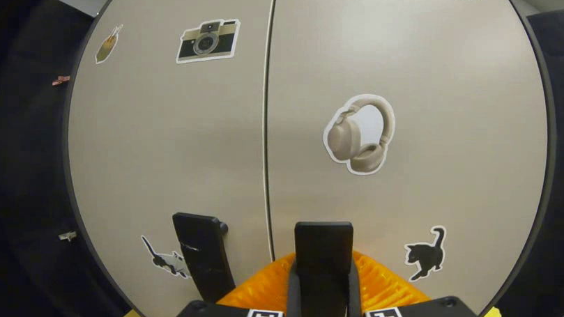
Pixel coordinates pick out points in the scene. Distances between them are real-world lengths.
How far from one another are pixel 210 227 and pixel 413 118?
0.172 m

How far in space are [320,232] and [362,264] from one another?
1.60 inches

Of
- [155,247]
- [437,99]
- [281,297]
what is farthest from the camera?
[155,247]

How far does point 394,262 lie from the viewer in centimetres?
15.1

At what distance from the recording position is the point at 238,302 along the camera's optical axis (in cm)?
8.6

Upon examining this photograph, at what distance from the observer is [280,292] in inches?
3.76

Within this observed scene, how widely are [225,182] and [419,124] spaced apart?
0.515 feet

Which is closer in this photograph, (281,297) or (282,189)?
(281,297)

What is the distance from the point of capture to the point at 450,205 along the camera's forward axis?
0.138m

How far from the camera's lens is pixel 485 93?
127mm

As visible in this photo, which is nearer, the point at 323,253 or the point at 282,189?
the point at 323,253

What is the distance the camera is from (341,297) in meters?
0.104

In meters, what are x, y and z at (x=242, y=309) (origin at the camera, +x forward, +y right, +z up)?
(0.071, -0.020, -0.069)

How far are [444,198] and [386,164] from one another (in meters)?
0.061

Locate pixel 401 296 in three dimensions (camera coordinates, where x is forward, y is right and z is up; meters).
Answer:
(0.073, 0.050, -0.074)

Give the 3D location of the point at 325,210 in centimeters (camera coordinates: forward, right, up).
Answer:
(15.6, 3.0, -4.3)

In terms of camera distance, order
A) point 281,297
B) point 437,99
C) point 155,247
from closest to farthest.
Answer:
point 281,297
point 437,99
point 155,247

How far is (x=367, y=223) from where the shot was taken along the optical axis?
0.152 metres

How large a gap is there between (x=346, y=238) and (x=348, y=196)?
0.047m

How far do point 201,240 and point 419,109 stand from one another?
0.196 m

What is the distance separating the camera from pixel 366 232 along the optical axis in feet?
0.502

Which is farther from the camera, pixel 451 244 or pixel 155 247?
pixel 155 247

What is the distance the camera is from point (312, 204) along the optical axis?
0.158 meters
